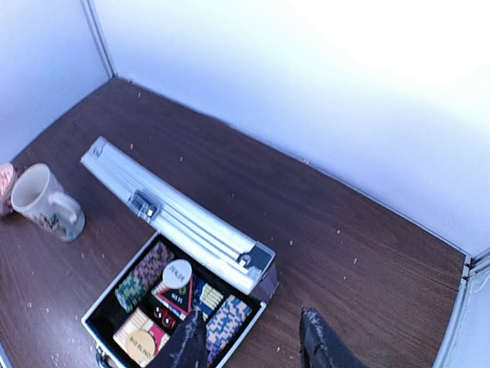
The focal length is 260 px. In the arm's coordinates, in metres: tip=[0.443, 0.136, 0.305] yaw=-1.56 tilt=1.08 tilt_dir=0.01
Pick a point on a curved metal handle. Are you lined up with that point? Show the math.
Curved metal handle: at (101, 356)
Spot straight below the gripper: (253, 346)
Offset right in the picture ≈ -0.232 m
Offset up in the picture ≈ -0.042 m
Picture right, in the arm's axes = (cos(yaw), sin(yaw)) = (cos(-1.56), sin(-1.56)) = (0.011, -1.000)
Picture up, in the arm's axes = (-sin(yaw), cos(yaw)) = (1.000, 0.011)
Move = offset right × picture right + offset up × picture up = -0.232 × (0.011, -1.000) + (-0.042) × (1.000, 0.011) = (-0.045, 0.232) m
Goal = tip + move = (0.443, 0.136) + (-0.045, 0.232) = (0.398, 0.368) m
Length of the move = √((-0.045)² + 0.232²) = 0.236 m
Lined up (within 0.02 m)? 0.236 ≥ 0.02, so no
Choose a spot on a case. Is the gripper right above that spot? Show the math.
Case: at (227, 258)
Spot straight below the gripper: (253, 346)
Offset right in the picture ≈ -0.016 m
Offset up in the picture ≈ 0.048 m
Picture right, in the arm's axes = (cos(yaw), sin(yaw)) = (cos(-1.56), sin(-1.56)) = (0.011, -1.000)
Picture up, in the arm's axes = (-sin(yaw), cos(yaw)) = (1.000, 0.011)
Move = offset right × picture right + offset up × picture up = -0.016 × (0.011, -1.000) + 0.048 × (1.000, 0.011) = (0.048, 0.017) m
Goal = tip + move = (0.443, 0.136) + (0.048, 0.017) = (0.491, 0.153) m
Length of the move = √(0.048² + 0.017²) = 0.051 m
Lined up (within 0.02 m)? 0.051 ≥ 0.02, so no
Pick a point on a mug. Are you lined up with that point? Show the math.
Mug: at (40, 199)
Spot straight below the gripper: (253, 346)
Offset right in the picture ≈ -0.329 m
Offset up in the picture ≈ 0.163 m
Picture right, in the arm's axes = (cos(yaw), sin(yaw)) = (cos(-1.56), sin(-1.56)) = (0.011, -1.000)
Picture up, in the arm's axes = (-sin(yaw), cos(yaw)) = (1.000, 0.011)
Move = offset right × picture right + offset up × picture up = -0.329 × (0.011, -1.000) + 0.163 × (1.000, 0.011) = (0.159, 0.331) m
Goal = tip + move = (0.443, 0.136) + (0.159, 0.331) = (0.602, 0.467) m
Length of the move = √(0.159² + 0.331²) = 0.367 m
Lined up (within 0.02 m)? 0.367 ≥ 0.02, so no
